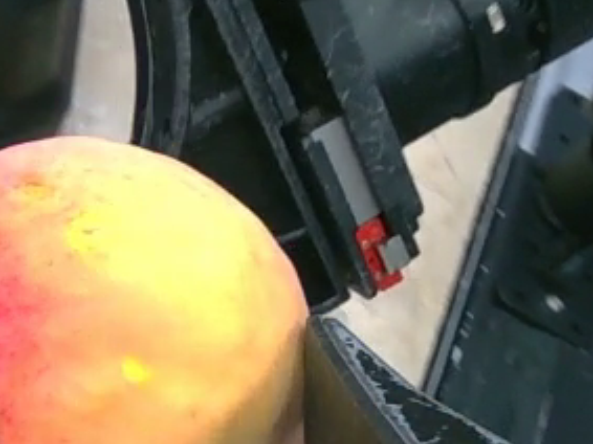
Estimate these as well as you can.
Input: Need the farther of point 330,264 and point 118,422 from the camera.
Output: point 330,264
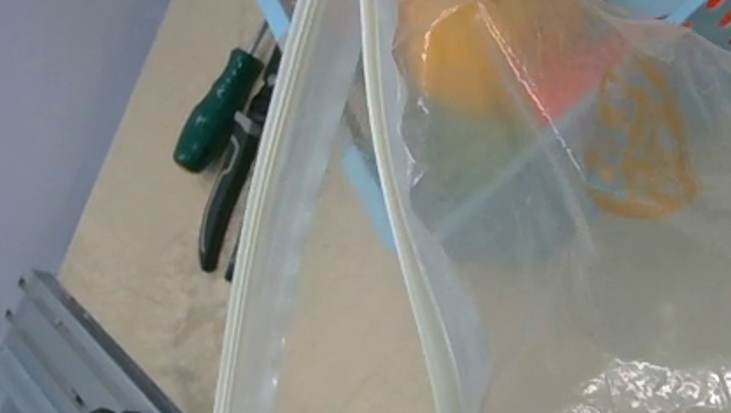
Input: Need the farther of point 259,91 and point 695,410 from the camera.
Output: point 259,91
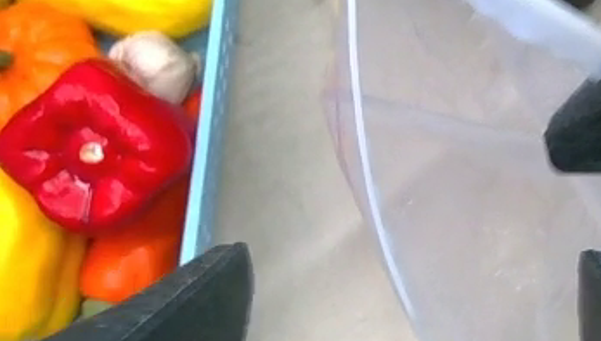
Input: Need the farther of point 560,70 and point 161,196 from the camera.
Output: point 161,196
